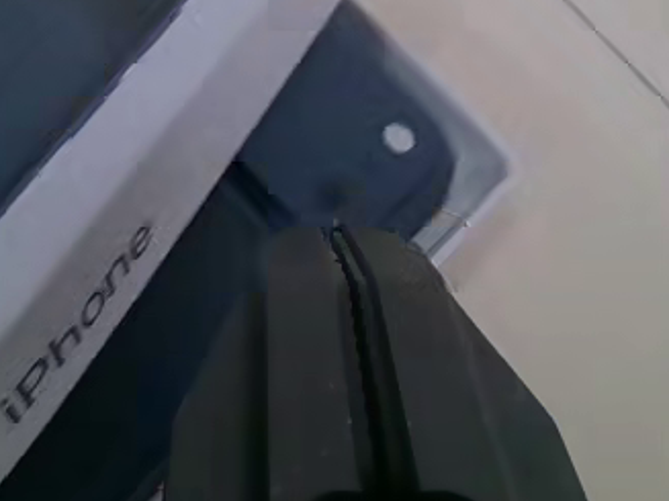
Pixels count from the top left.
**Question:** Measure the white box at <489, 176> to the phone at <354, 135>, straight line.
**Answer:** The actual distance between the white box at <489, 176> and the phone at <354, 135> is close to 3.2 centimetres.

**Question:** What's the length of the vector from the surface at <31, 158> to the surface at <283, 248>?
**Answer:** A string stretched from the surface at <31, 158> to the surface at <283, 248> would measure 3.2 centimetres.

**Question:** Taking 8 centimetres as the threshold, is the surface at <109, 95> beyond it from the camera?
**Answer:** Yes.

**Question:** From the surface at <109, 95>, how far is the surface at <234, 3>?
**Answer:** The distance of the surface at <109, 95> from the surface at <234, 3> is about 2.3 centimetres.

**Question:** Less than 35 centimetres from the camera: is that where the white box at <489, 176> is?
**Answer:** Yes.

**Question:** Report the depth value at the phone at <354, 135>.
**Answer:** The range from the camera to the phone at <354, 135> is 15.1 centimetres.

**Question:** Estimate the distance that separates the surface at <369, 340> and the surface at <250, 48>.
**Answer:** The actual distance between the surface at <369, 340> and the surface at <250, 48> is close to 5.6 centimetres.

**Question:** Where along the depth axis is the surface at <250, 48>, counting from the camera?
**Answer:** From the viewpoint of this photo, the surface at <250, 48> is 11.1 centimetres away.

